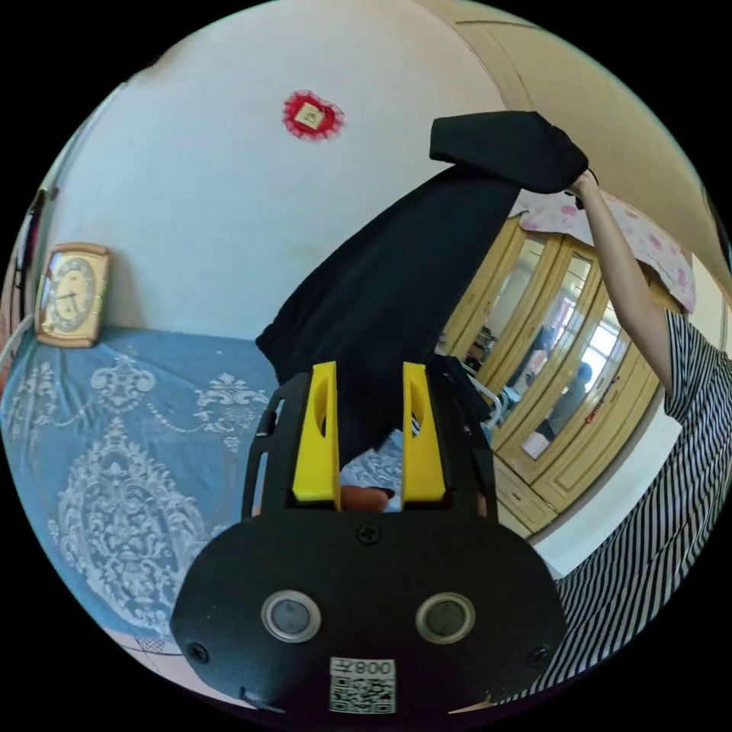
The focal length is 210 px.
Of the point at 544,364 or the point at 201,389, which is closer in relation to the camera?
the point at 201,389

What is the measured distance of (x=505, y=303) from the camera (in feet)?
4.603

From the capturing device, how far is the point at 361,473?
666mm

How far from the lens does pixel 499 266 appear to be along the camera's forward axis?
135.9 cm

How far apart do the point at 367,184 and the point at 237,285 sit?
2.697 feet

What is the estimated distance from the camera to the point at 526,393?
130.5 centimetres

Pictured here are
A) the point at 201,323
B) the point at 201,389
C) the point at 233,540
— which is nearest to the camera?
the point at 233,540

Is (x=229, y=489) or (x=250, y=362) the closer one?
(x=229, y=489)

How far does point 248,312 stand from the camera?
3.211 ft

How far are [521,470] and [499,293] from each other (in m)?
1.342

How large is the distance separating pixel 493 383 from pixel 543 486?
89.8 centimetres

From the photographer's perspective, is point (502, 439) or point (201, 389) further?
point (502, 439)

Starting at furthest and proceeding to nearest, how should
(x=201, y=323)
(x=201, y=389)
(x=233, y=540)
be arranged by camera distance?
1. (x=201, y=323)
2. (x=201, y=389)
3. (x=233, y=540)

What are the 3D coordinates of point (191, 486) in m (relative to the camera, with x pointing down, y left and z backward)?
(0.267, 0.414, -0.357)

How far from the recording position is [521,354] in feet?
4.367

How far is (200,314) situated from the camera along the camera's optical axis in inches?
32.60

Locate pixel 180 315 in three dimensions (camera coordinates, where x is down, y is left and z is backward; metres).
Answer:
(-0.271, 0.894, -0.764)

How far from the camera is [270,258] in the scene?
34.60 inches

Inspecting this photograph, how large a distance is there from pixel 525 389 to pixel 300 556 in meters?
1.740

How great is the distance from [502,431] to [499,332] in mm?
753

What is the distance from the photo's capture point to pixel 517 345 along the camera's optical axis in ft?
4.426

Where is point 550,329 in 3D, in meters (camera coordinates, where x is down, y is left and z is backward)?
(-0.311, -1.306, -1.191)

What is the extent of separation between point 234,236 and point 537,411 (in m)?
2.068
